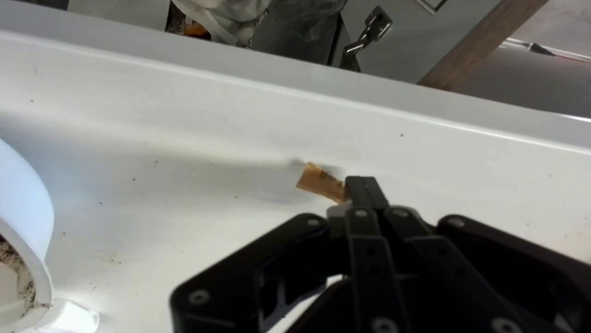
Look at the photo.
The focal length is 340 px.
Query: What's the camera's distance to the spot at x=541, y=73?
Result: About 27.0cm
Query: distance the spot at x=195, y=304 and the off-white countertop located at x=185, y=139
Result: About 10.6cm
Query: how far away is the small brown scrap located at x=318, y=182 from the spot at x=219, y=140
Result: About 5.5cm
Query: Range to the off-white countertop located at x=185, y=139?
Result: About 17.2cm
